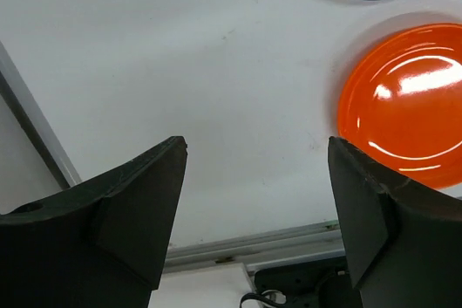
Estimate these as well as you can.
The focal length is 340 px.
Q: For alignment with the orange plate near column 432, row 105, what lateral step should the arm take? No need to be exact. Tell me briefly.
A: Maybe 6 inches right.
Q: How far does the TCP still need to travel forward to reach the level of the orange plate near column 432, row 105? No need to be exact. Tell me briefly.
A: 4 inches more.
